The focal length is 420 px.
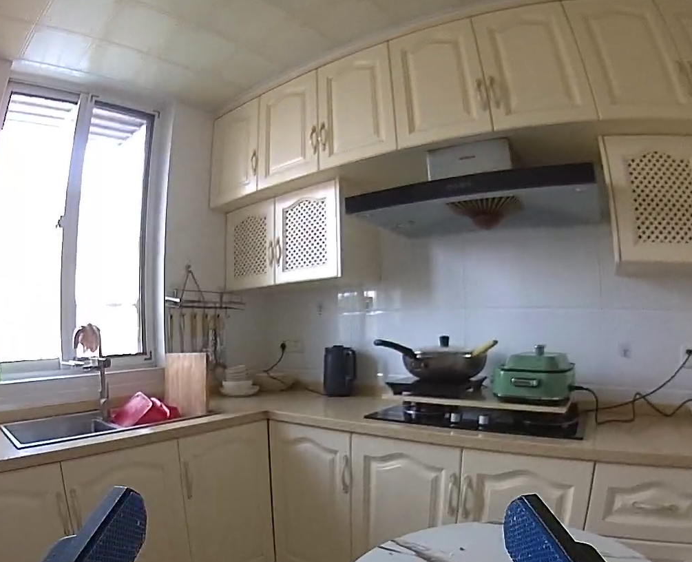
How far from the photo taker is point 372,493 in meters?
1.443

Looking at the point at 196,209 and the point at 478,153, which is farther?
the point at 196,209

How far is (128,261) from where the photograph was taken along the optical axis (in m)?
2.081

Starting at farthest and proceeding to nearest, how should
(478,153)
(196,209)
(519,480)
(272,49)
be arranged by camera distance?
(196,209) → (272,49) → (478,153) → (519,480)

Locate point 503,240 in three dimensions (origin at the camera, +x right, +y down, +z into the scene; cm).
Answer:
(70.9, -20.7, 190.5)

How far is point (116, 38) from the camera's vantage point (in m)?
1.622

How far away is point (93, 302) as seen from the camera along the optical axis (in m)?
1.886

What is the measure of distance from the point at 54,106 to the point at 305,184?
1402 millimetres

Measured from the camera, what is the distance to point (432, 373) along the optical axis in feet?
5.106

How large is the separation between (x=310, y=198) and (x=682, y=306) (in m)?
1.761

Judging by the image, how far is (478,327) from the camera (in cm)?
191.2

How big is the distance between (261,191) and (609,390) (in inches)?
73.42

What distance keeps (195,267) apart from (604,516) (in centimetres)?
215.2

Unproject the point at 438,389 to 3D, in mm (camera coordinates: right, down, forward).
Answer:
(331, 375, 1495)

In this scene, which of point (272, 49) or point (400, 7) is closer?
point (400, 7)

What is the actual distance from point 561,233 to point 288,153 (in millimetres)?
1312

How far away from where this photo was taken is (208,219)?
2374 millimetres

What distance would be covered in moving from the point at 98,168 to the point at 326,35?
4.320 feet

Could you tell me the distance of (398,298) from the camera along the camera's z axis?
2156 millimetres

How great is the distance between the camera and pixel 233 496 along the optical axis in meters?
1.536

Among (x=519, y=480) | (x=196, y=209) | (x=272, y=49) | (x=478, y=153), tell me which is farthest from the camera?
(x=196, y=209)

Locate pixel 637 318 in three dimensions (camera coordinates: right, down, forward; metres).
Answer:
(1.200, 0.090, 1.521)

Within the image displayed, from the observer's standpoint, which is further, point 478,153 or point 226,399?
point 226,399
